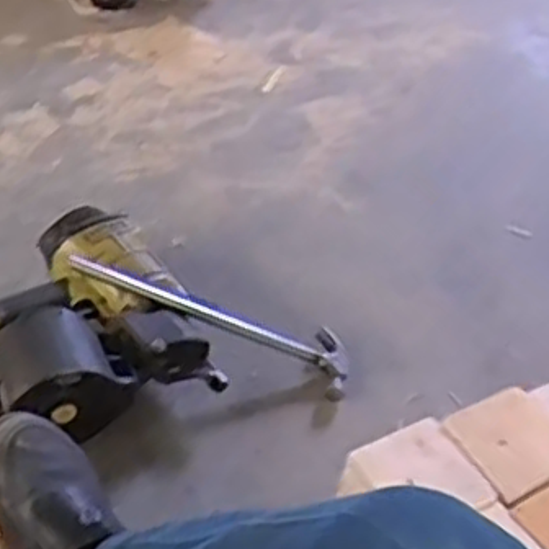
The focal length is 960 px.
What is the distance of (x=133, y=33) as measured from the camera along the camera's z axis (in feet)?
5.860

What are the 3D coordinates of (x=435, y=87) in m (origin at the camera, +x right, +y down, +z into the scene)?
(0.295, -0.343, 1.771)

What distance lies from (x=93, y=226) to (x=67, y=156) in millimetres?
332

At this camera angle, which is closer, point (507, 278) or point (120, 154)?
point (507, 278)

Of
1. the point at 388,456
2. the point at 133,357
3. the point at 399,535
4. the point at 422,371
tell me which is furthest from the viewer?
the point at 422,371

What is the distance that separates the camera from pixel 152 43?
178.1 cm

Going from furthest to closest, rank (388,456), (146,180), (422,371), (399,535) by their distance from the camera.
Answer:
(146,180) > (422,371) > (388,456) > (399,535)

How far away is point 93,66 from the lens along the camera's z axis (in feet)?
5.519

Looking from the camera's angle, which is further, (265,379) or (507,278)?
(507,278)

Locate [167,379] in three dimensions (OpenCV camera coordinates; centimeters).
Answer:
(-12.3, 12.1, 109.9)

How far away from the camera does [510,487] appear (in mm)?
830

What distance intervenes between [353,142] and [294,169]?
0.142 meters

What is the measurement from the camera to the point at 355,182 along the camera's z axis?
152.4cm

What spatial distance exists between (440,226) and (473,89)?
452mm

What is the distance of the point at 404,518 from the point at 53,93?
1.234 meters

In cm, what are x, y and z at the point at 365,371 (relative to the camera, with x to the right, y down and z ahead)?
(11.8, 12.7, 125.8)

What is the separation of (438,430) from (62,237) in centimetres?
59.7

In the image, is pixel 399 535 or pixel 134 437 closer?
pixel 399 535

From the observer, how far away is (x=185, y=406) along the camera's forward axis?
1125mm

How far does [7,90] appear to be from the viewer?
5.328ft

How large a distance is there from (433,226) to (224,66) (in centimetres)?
56.6

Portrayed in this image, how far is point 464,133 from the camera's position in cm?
161.3

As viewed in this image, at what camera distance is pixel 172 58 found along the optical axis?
5.779 ft
